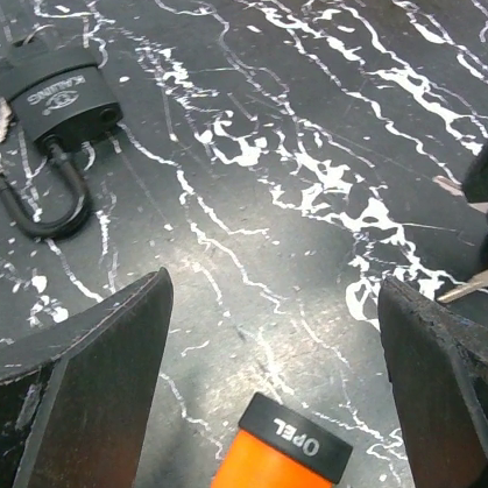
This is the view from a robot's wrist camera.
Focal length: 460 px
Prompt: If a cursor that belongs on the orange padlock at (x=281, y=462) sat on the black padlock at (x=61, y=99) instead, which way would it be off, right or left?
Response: left

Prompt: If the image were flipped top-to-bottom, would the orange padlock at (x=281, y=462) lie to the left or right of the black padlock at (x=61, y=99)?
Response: right

